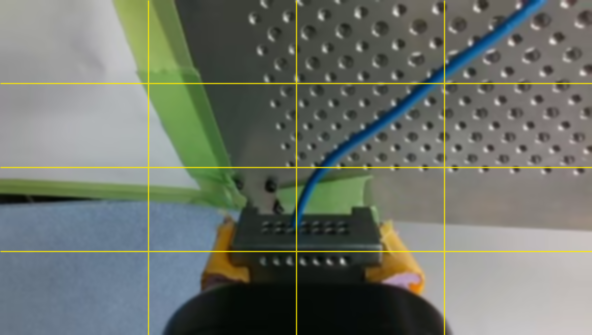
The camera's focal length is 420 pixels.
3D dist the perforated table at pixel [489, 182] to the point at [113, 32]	28 cm
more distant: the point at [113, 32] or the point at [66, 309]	the point at [66, 309]
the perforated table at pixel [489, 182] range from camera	31 cm
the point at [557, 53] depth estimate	23 cm
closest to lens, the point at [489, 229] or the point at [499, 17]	the point at [499, 17]
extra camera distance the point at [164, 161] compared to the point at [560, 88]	12 cm
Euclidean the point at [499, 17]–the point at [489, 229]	20 cm
